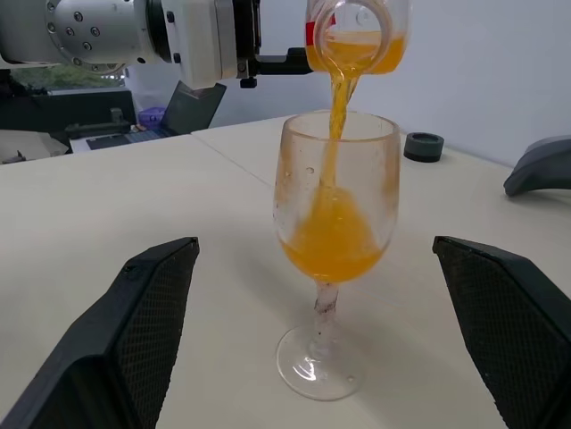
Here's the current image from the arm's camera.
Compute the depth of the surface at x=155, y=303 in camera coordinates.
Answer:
7.1 centimetres
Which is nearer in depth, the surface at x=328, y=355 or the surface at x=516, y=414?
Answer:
the surface at x=516, y=414
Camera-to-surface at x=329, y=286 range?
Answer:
21.4 centimetres
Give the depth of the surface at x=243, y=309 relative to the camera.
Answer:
30.3 centimetres
